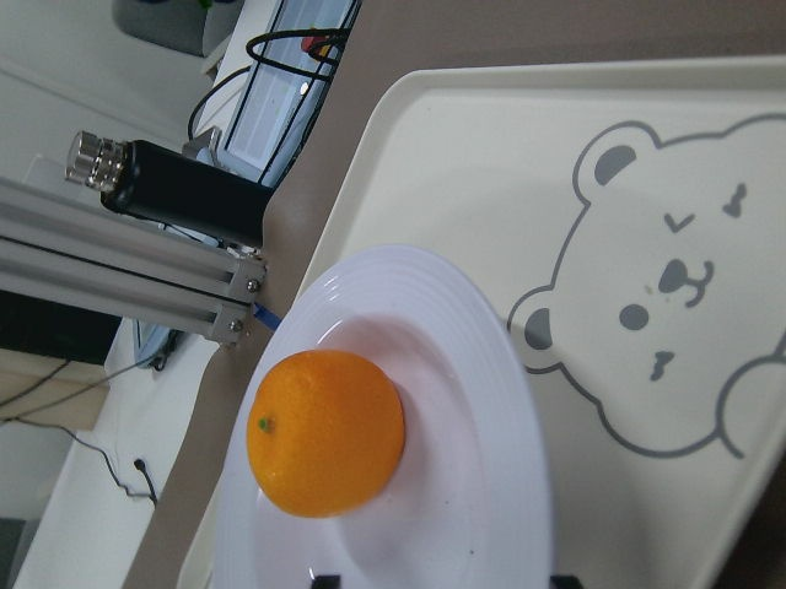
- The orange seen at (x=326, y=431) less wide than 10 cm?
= yes
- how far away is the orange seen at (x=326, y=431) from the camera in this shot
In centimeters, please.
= 19.8
